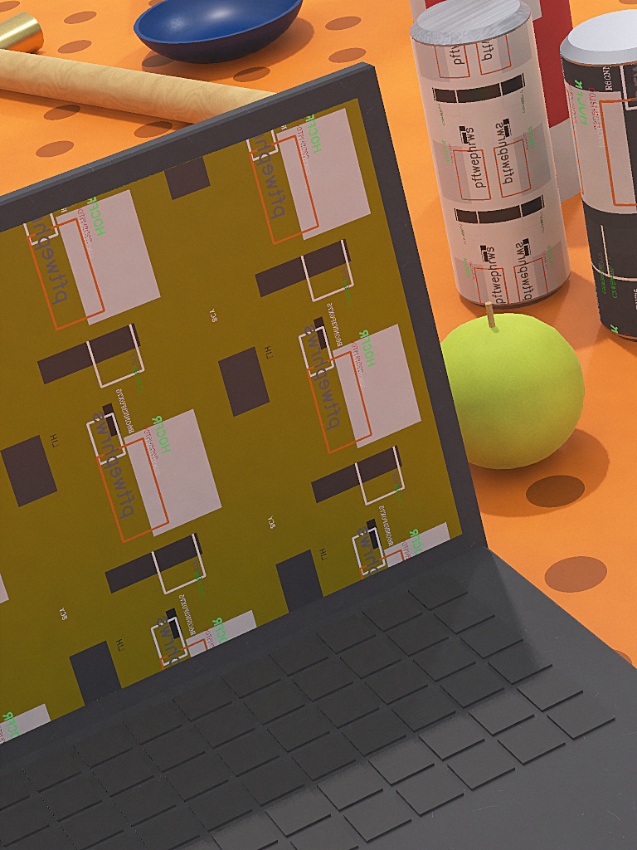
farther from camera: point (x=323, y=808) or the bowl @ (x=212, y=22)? Farther: the bowl @ (x=212, y=22)
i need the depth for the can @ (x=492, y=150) It's 0.948 metres away.
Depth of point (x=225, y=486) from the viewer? Approximately 0.752 metres.
